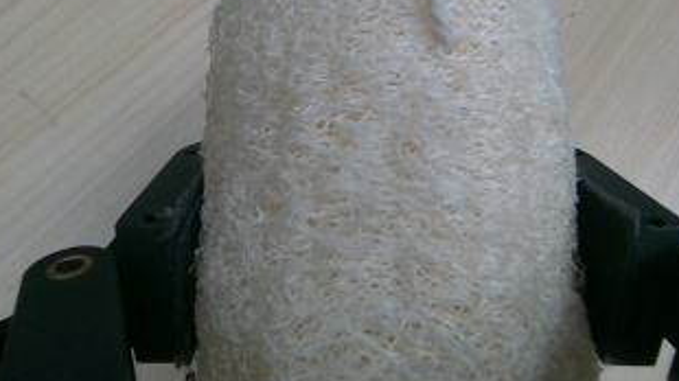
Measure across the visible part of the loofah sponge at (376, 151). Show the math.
Real size ≈ 5.8 cm
Edge pixels: (204, 151), (572, 151)
Size in pixels = 572 - 204 = 368 px
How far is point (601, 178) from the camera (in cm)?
8.0
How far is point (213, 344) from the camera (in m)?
0.07
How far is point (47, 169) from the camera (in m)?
0.15
